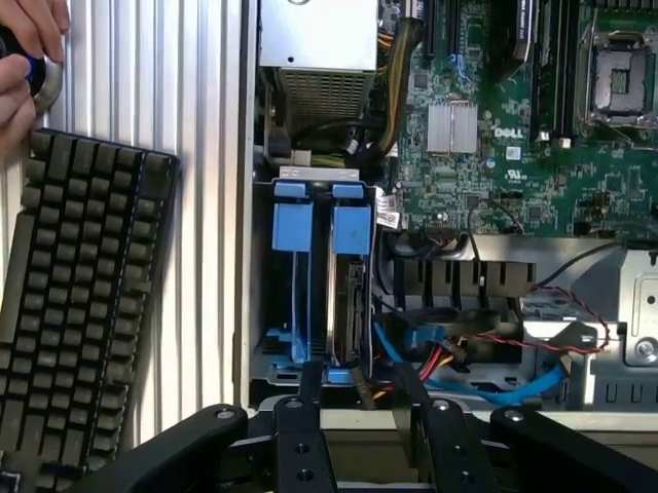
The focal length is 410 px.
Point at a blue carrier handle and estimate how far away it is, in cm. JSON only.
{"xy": [351, 229], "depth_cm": 22.8}
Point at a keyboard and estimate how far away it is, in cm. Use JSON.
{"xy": [83, 309], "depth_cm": 35.0}
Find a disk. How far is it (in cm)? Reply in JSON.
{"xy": [344, 309], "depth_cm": 23.6}
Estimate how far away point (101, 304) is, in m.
0.348
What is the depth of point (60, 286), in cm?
35.1
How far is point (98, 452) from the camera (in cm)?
35.7
